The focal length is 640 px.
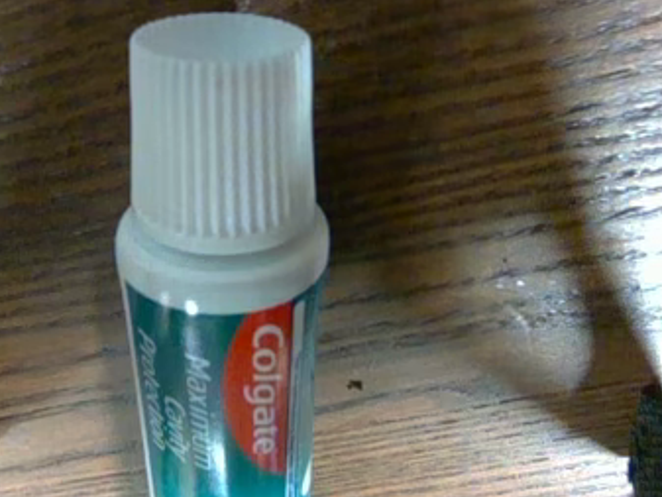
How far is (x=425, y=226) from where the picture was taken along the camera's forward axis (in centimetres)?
8.1

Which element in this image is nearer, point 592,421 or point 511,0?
point 511,0

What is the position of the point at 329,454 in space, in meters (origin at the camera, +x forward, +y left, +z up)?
(0.101, 0.001, -0.032)

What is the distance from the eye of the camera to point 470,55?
7.0 cm

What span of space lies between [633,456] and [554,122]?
0.05 m

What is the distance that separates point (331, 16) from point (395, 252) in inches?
1.21

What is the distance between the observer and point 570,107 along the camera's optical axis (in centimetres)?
7.4

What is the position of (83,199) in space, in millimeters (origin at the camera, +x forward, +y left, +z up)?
(76, 31, 6)

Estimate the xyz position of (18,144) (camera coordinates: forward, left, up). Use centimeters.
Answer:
(7.2, 3.7, 1.2)

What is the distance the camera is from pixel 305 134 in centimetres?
5.7

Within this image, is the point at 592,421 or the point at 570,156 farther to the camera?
the point at 592,421

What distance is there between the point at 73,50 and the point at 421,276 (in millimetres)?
50

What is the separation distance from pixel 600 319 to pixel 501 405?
0.063 feet

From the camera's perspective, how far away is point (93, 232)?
7.9 centimetres

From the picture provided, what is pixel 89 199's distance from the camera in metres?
0.08

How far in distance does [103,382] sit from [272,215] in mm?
50

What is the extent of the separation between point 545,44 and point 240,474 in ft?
0.19

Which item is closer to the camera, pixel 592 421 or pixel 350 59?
pixel 350 59

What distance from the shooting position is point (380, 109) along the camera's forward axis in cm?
7.2

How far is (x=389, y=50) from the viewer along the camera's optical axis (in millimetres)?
69

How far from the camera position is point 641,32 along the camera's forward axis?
7.0 centimetres
